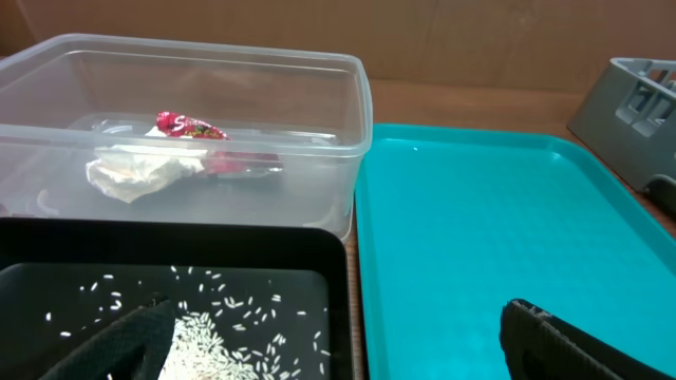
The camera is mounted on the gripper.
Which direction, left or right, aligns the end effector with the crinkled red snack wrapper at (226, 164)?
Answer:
left
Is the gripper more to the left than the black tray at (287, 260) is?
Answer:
No.
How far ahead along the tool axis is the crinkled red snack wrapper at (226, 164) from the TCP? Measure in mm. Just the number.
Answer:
159
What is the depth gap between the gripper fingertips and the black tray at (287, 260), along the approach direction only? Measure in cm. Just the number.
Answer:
15
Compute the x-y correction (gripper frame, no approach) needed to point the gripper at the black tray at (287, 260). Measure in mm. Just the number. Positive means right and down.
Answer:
[-40, 95]
